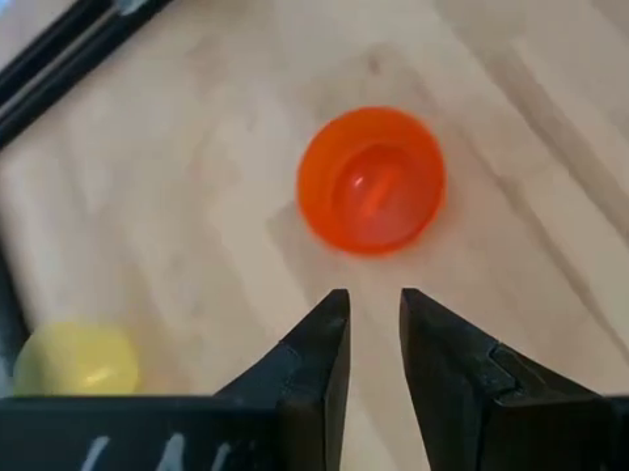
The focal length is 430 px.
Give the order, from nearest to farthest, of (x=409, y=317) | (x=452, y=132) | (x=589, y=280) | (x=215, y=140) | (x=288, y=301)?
(x=409, y=317) → (x=589, y=280) → (x=452, y=132) → (x=288, y=301) → (x=215, y=140)

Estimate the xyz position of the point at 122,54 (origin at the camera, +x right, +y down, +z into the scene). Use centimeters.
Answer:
(-22.1, -21.0, 50.4)

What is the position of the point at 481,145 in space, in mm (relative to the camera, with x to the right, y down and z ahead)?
(138, -74, 341)

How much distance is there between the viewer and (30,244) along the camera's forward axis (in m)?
0.513

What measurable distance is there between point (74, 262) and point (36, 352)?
0.100m

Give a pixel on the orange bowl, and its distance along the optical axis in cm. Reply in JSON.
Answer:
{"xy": [371, 179], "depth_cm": 37.1}

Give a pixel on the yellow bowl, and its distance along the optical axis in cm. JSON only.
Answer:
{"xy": [74, 360], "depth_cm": 43.8}

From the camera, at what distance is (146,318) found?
0.439 m

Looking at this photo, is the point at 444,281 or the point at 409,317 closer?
the point at 409,317

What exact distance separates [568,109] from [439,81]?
0.106m

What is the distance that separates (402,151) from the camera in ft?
1.195

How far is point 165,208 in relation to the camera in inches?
17.74

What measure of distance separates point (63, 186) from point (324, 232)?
0.335 meters

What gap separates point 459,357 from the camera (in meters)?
0.067

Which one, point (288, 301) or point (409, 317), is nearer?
point (409, 317)

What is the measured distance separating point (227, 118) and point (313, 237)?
15.9cm

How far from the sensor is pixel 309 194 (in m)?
0.367

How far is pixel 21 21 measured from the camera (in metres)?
0.563

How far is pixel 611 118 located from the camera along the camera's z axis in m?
0.306
